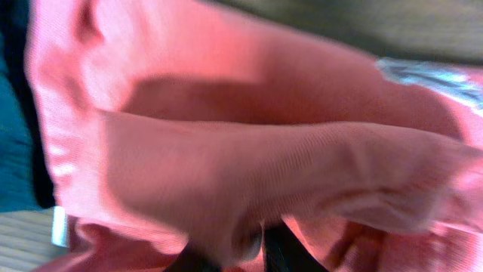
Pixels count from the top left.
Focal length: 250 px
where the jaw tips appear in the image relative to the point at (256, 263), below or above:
above
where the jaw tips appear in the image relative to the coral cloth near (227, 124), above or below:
below
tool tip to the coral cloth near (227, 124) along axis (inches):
1.1
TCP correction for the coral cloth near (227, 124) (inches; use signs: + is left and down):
[+0.2, -1.2]
